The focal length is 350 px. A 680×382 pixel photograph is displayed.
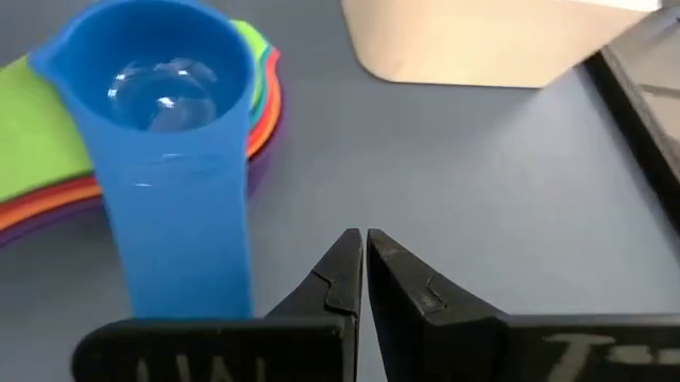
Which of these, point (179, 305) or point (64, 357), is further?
point (64, 357)

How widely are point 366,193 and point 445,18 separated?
0.349 feet

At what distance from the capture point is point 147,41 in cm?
13.0

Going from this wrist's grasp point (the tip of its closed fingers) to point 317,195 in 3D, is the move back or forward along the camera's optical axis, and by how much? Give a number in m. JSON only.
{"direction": "forward", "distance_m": 0.078}

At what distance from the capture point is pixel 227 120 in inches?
4.45

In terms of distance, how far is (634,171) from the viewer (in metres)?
0.280

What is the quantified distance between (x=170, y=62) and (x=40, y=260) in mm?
97

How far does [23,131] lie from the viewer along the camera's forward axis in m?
0.098

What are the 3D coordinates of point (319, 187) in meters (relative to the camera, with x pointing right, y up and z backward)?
(-0.010, 0.001, -0.190)

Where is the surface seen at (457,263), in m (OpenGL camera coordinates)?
(0.067, -0.042, -0.194)

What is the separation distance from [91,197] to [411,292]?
100 millimetres

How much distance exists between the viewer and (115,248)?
14.9cm

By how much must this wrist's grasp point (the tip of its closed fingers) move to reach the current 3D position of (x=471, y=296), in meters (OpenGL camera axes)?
(0.015, -0.002, 0.044)

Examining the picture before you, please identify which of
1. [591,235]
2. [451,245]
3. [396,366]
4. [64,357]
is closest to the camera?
[396,366]

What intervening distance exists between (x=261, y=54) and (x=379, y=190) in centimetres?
9.9

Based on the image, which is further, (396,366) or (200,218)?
(200,218)

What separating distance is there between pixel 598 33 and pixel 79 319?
0.331 m

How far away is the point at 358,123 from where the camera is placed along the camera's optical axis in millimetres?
218

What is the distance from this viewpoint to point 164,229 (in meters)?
0.100

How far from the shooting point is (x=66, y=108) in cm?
10.2

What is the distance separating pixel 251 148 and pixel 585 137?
28.1cm

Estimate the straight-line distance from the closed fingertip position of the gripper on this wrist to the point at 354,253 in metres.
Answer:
0.024

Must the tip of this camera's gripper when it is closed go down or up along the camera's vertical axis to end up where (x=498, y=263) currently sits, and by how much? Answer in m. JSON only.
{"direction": "down", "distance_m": 0.025}

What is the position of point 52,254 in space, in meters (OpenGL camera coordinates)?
(-0.118, -0.027, -0.142)

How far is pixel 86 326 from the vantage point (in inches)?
5.29

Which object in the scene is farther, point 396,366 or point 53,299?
point 53,299

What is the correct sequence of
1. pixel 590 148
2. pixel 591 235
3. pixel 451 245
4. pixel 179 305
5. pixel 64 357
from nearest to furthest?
pixel 179 305
pixel 64 357
pixel 451 245
pixel 591 235
pixel 590 148
